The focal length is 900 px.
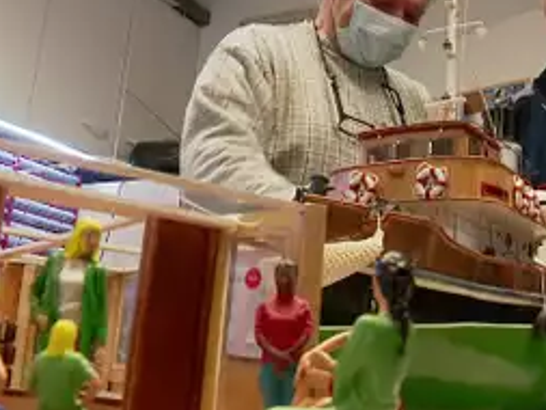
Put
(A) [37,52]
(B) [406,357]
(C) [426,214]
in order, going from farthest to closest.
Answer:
1. (A) [37,52]
2. (C) [426,214]
3. (B) [406,357]

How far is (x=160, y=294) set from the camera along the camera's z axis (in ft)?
1.79

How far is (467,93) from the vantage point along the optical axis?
1.47m

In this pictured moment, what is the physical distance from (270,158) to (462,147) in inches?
11.2

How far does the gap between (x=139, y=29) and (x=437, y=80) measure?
132cm

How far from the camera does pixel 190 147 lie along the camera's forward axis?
1.11 m

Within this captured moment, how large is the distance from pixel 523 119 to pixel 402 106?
382 millimetres

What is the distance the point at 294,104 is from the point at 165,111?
9.18 feet

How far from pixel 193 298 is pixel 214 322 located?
21 millimetres

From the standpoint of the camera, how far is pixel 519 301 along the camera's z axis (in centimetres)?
94

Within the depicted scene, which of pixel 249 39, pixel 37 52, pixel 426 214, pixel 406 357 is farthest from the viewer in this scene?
pixel 37 52

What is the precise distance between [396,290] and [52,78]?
3.18 m

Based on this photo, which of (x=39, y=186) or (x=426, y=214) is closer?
(x=39, y=186)

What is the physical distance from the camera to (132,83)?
3.77 m

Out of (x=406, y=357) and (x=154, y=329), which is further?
(x=154, y=329)

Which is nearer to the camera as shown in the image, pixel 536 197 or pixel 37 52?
pixel 536 197

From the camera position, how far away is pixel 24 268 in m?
0.78

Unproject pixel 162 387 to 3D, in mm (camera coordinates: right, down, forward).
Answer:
(-62, 104, 535)

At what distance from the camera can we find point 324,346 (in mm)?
489

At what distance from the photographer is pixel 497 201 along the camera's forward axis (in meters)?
0.97

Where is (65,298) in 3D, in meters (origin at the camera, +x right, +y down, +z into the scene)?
(-0.11, 0.05, 0.51)

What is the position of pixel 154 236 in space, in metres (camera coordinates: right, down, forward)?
(-0.07, 0.02, 0.54)

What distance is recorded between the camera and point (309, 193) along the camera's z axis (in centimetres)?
84
